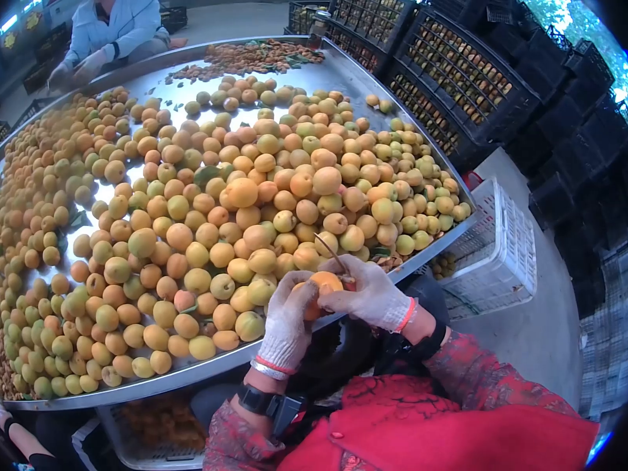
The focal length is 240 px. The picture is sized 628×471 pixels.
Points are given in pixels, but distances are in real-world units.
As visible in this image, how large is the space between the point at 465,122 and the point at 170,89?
97.7 centimetres

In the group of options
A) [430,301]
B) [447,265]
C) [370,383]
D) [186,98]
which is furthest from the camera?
[447,265]

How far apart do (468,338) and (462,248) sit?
34.78 inches

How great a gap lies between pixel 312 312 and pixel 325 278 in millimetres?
54

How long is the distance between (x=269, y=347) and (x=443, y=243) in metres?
0.466

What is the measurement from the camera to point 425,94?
27.71 inches

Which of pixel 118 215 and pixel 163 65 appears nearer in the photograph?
pixel 118 215

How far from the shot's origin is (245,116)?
606 millimetres

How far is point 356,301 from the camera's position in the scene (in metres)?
0.285

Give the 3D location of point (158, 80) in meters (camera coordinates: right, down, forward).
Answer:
(-0.533, -0.542, 0.582)

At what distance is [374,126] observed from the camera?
0.728 metres

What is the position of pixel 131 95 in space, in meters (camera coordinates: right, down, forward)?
(-0.637, -0.499, 0.560)

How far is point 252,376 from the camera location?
0.279 metres

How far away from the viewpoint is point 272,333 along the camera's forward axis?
28.6cm

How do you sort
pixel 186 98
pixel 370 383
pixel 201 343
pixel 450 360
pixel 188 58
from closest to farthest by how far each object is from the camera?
pixel 450 360
pixel 201 343
pixel 370 383
pixel 186 98
pixel 188 58

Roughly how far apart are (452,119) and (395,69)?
31.0cm

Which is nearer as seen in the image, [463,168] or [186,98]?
[186,98]

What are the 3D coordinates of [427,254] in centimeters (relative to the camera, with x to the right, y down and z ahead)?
(25.8, 4.3, 50.3)

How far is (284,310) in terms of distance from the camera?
291 millimetres

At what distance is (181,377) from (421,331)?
363mm

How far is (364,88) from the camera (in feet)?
2.692

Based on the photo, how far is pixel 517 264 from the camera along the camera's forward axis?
0.520 m

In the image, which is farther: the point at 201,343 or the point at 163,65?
the point at 163,65
